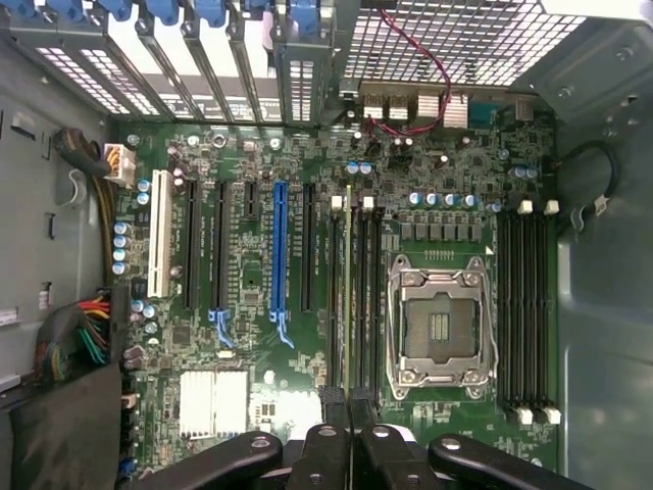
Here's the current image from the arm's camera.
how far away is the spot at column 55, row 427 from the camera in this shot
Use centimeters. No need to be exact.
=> 19 cm
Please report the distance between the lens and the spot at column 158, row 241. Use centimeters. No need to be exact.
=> 27 cm
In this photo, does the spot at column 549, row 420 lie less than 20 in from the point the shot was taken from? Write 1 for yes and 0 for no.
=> 1
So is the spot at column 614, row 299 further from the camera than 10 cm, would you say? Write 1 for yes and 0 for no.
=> 1
